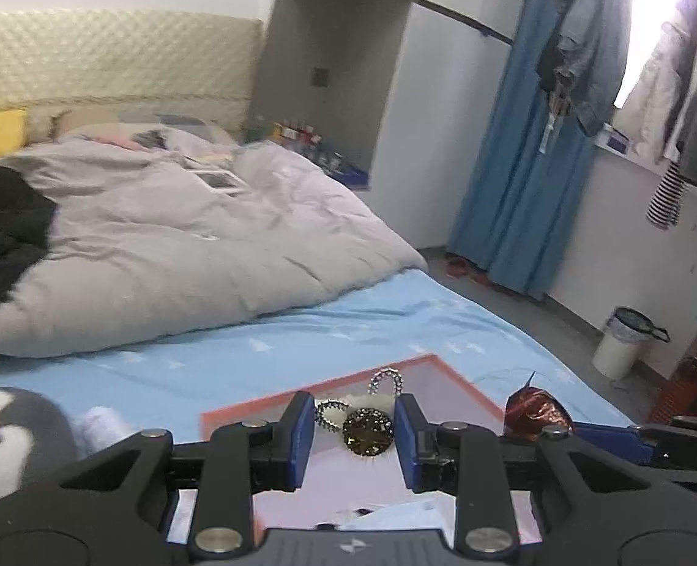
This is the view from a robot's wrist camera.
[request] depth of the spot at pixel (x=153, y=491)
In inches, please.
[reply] 3.0 inches
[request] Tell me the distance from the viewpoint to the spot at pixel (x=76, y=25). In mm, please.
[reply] 1299 millimeters
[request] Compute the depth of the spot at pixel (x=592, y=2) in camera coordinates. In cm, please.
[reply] 102.5 centimeters
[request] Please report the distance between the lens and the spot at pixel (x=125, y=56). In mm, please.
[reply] 1471 millimeters
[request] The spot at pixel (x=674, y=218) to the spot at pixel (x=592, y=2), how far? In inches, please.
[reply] 32.9 inches
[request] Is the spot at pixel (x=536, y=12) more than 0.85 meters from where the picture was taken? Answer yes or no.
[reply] Yes
